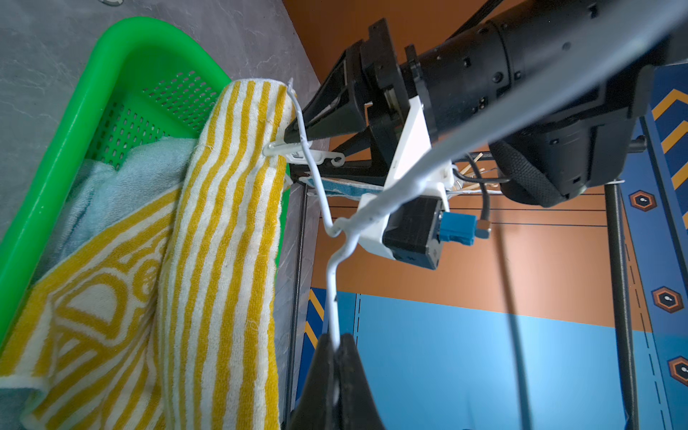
Query: please estimate depth for pixel (471, 283)
Measure in centimeters.
Result: Looking through the camera, pixel (471, 283) is about 60.3 centimeters away.
Query: Estimate the real-world distance between pixel (130, 319) and pixel (268, 334). Measure in centimeters.
Result: The Euclidean distance from pixel (130, 319) to pixel (268, 334) measures 13.3 centimeters.
Query: Which is at a greater distance from the camera, pixel (211, 77) or pixel (387, 98)?
Result: For pixel (211, 77) versus pixel (387, 98), the deeper object is pixel (211, 77).
Query: Between pixel (387, 98) and pixel (99, 65), what's the distance? Measure in centimeters.
Result: As the crow flies, pixel (387, 98) to pixel (99, 65) is 19.4 centimeters.
